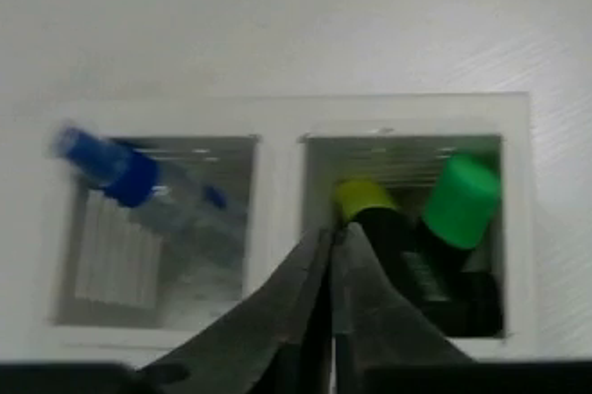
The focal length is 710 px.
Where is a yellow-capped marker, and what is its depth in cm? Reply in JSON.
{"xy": [361, 197], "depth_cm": 28.4}
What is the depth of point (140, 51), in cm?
43.0
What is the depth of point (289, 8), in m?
0.42
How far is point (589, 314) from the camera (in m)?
0.35
